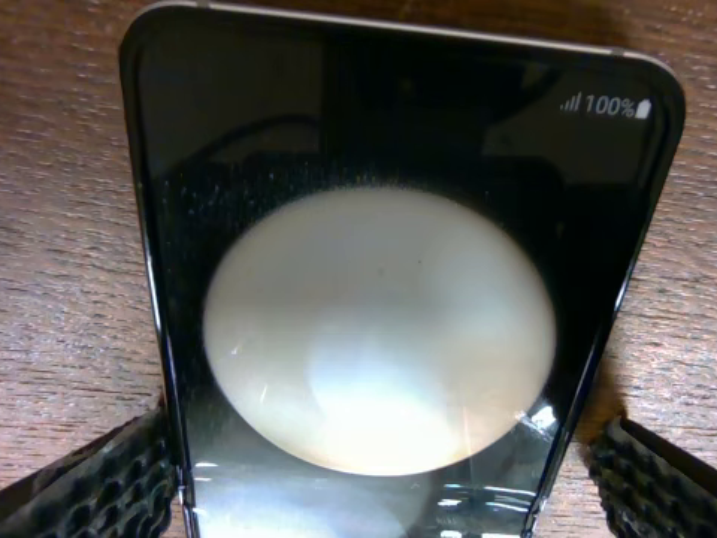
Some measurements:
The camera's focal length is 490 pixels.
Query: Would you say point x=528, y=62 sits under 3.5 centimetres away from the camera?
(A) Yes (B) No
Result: B
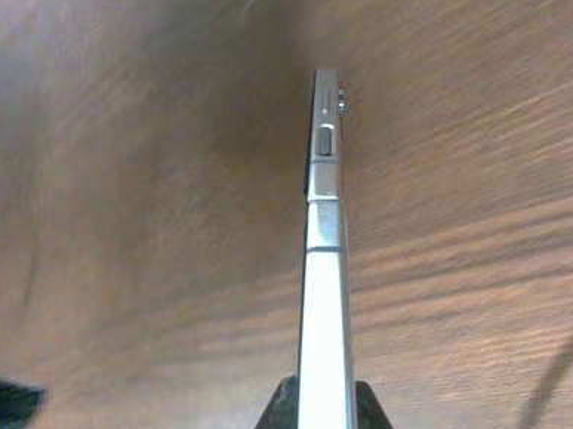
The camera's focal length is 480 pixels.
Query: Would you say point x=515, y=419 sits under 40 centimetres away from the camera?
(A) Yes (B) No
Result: A
